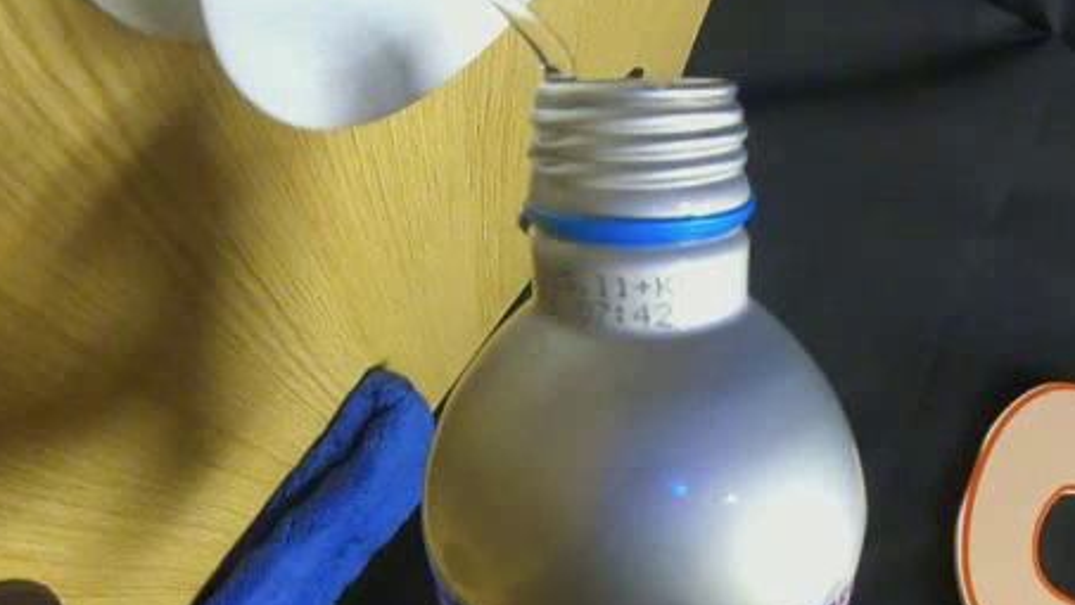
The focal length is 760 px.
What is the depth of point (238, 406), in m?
0.221
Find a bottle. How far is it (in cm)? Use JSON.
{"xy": [639, 478], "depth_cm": 8.2}
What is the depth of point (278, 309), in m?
0.215
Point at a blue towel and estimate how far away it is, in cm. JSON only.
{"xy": [342, 501], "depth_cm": 29.1}
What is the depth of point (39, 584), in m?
0.142
